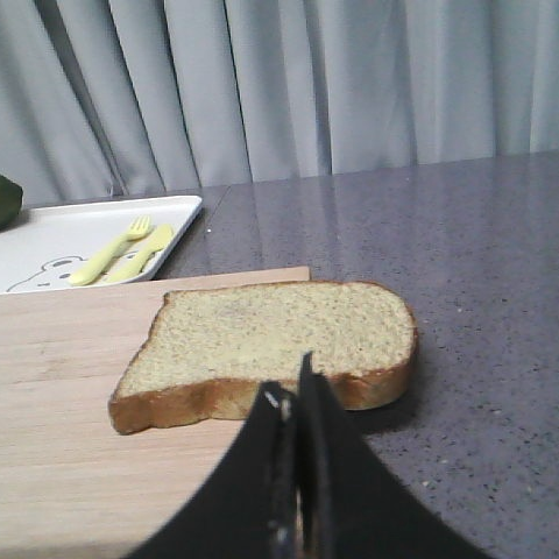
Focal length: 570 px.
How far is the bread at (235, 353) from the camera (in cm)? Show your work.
True size ≈ 13.9 cm
Opposite edges: (129, 364), (416, 335)
Size in pixels = √((416 - 129)² + (364 - 335)²) = 288 px
Distance = focal length × true size / size in pixels = 570 × 13.9 / 288 = 27.5 cm
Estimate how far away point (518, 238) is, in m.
0.47
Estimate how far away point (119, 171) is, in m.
0.78
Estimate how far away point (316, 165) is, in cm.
75.4
